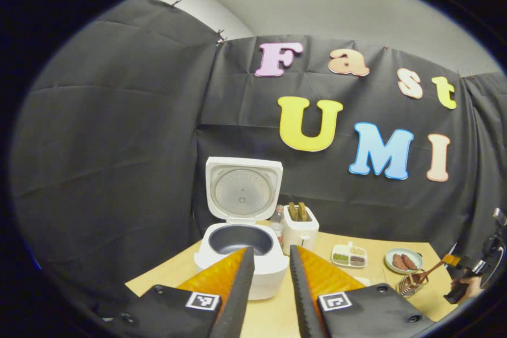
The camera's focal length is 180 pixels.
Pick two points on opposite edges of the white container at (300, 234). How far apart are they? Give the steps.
Physical size: about 13.8 cm
Edge pixels: (283, 230), (318, 230)
Apparent size = 318 - 283 = 35 px
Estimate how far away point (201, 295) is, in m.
0.066
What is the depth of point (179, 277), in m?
0.449
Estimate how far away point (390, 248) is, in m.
0.680
